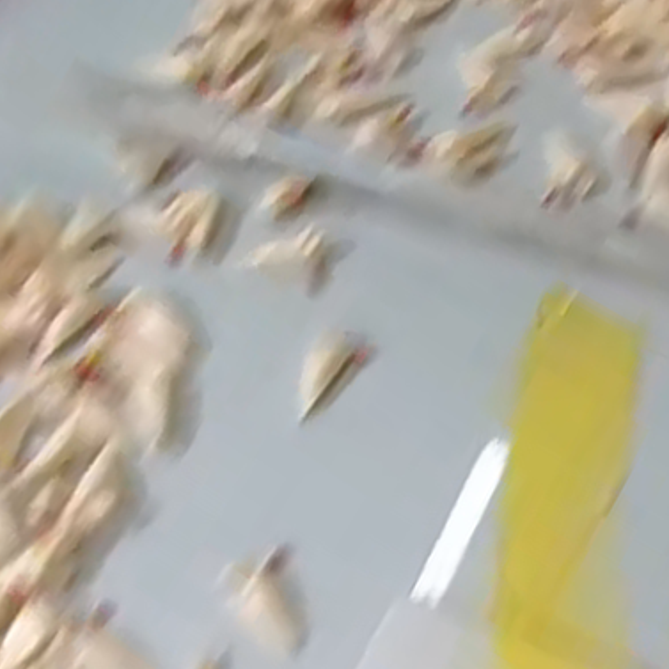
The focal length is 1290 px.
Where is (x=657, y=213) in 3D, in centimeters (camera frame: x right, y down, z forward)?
(6.0, -2.2, 23.6)

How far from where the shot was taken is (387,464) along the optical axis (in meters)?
0.211

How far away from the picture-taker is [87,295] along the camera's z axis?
232mm

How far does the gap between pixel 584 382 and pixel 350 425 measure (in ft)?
0.132

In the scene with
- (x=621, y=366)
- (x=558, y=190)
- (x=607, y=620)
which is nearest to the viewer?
(x=607, y=620)

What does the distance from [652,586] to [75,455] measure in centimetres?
9.5

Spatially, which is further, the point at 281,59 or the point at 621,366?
the point at 281,59

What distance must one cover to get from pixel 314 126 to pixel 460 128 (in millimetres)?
28

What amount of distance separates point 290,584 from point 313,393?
0.036 m

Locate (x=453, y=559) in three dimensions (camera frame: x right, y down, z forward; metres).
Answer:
(0.018, 0.035, 0.196)

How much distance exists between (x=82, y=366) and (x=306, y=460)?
4.2cm

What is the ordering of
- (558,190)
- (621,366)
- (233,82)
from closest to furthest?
1. (621,366)
2. (558,190)
3. (233,82)

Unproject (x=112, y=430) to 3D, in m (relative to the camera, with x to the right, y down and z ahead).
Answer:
(-0.036, 0.016, 0.215)

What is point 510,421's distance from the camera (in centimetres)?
21.1

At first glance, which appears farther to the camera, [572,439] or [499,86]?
[499,86]

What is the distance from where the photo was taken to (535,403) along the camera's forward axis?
8.35 inches

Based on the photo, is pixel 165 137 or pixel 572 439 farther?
pixel 165 137

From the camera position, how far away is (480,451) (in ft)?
0.682

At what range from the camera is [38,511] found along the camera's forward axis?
0.678 ft

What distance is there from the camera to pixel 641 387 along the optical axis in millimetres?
214

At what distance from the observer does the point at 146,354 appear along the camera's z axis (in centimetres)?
22.4

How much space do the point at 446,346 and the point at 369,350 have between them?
0.013 m

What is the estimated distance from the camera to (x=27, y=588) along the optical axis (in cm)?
19.8
